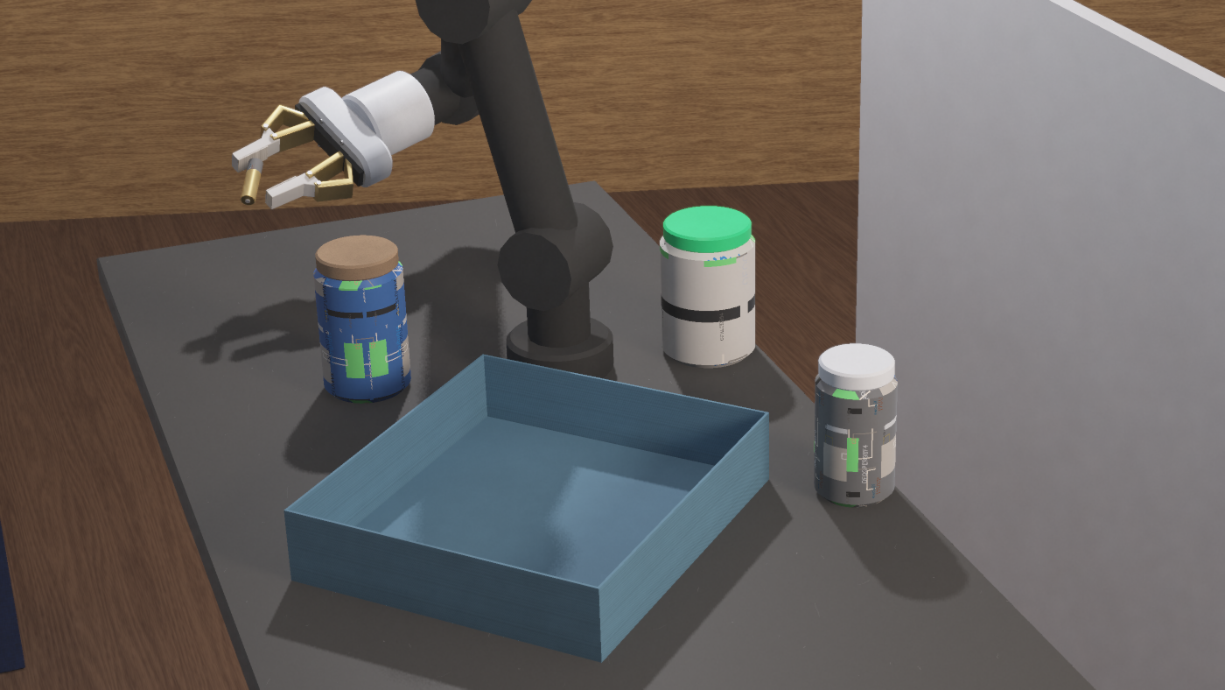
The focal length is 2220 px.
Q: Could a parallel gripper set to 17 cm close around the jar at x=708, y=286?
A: Yes.
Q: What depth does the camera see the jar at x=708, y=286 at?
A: Approx. 201 cm.
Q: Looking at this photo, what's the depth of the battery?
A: Approx. 213 cm.
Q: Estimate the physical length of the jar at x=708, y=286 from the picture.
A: Approx. 15 cm.
